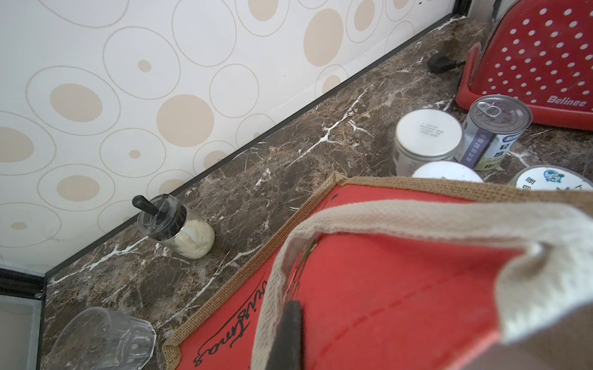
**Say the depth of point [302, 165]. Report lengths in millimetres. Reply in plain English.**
In camera coordinates, point [302, 165] has a depth of 470 millimetres.

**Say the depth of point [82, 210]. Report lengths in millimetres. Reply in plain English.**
In camera coordinates, point [82, 210] has a depth of 467 millimetres.

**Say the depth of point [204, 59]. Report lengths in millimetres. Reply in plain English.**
In camera coordinates, point [204, 59] has a depth of 419 millimetres.

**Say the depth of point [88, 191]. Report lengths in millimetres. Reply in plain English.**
In camera coordinates, point [88, 191] has a depth of 453 millimetres.

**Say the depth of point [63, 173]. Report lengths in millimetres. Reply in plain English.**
In camera coordinates, point [63, 173] has a depth of 414 millimetres.

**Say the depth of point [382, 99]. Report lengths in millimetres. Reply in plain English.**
In camera coordinates, point [382, 99] has a depth of 513 millimetres.

